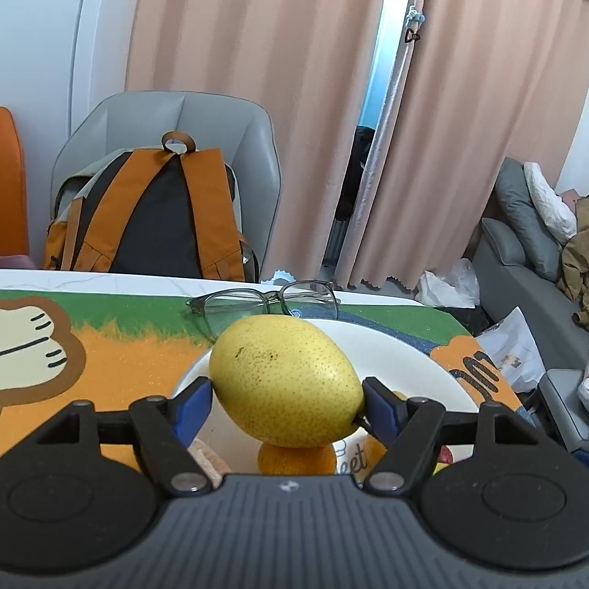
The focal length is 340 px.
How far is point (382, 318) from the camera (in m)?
0.338
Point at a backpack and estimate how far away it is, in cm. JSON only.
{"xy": [146, 209], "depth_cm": 49.8}
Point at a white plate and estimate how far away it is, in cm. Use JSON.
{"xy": [378, 355], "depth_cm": 24.2}
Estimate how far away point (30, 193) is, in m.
0.692
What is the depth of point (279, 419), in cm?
12.4
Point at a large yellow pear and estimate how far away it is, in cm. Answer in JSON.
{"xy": [282, 380], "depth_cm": 12.3}
